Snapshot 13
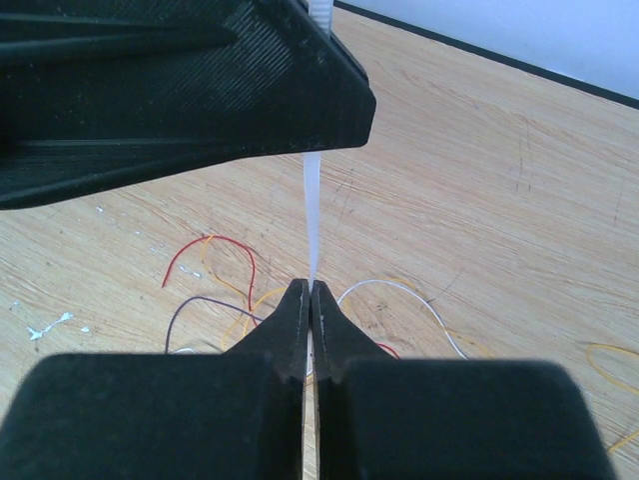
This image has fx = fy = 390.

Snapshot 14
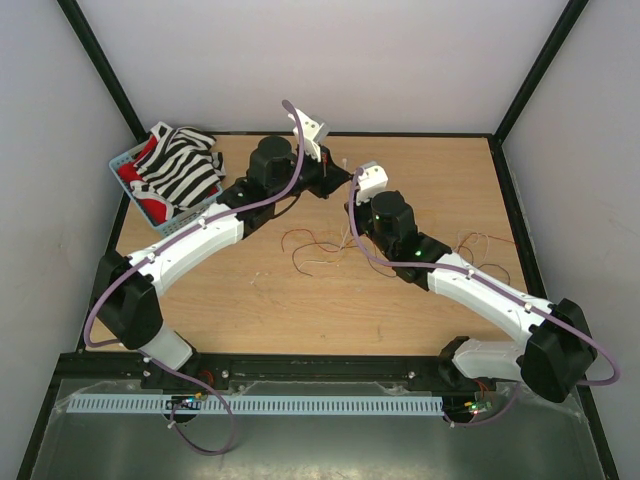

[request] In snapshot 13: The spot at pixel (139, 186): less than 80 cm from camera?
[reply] yes
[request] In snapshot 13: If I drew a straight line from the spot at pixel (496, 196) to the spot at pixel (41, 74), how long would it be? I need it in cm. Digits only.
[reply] 41.5
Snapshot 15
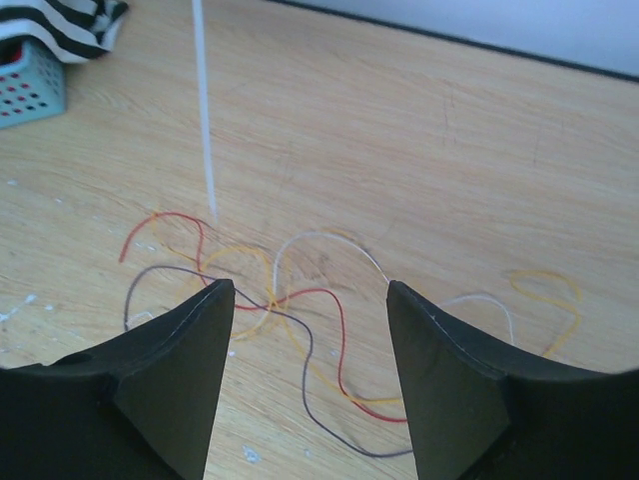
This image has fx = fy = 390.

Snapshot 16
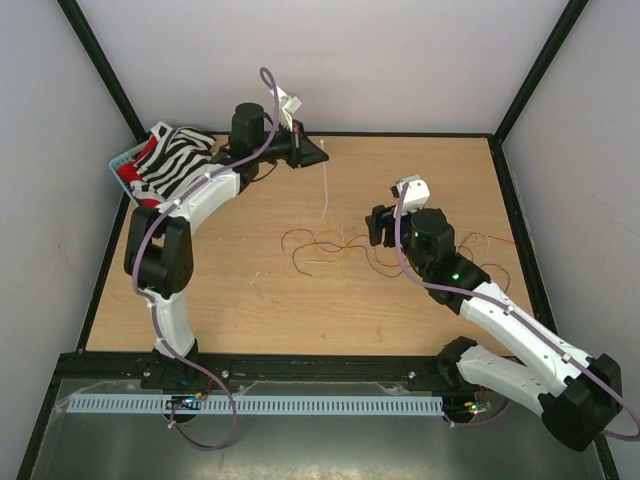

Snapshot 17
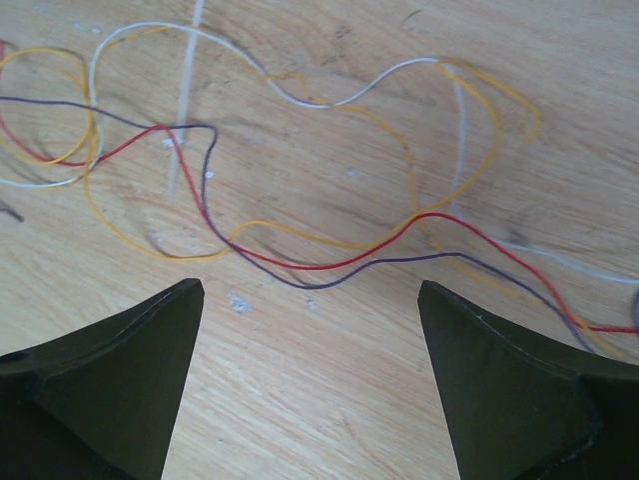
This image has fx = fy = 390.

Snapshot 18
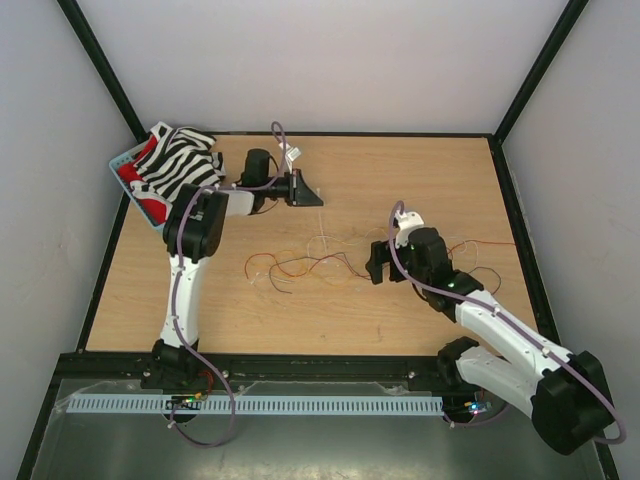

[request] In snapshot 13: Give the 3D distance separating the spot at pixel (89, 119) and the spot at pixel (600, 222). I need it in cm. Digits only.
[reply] 46.2
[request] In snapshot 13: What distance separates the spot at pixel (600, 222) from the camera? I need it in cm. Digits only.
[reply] 39.7
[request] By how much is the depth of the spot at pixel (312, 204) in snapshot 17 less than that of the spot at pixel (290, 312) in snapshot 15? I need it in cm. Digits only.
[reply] 12.8
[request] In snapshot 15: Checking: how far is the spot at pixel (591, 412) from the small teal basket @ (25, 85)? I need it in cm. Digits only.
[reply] 56.5
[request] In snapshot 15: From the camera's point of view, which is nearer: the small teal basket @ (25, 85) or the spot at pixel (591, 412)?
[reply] spot at pixel (591, 412)
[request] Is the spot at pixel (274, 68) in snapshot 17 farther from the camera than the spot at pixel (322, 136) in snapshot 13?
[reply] yes
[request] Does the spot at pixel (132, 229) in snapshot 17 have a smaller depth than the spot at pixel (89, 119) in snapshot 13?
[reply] no
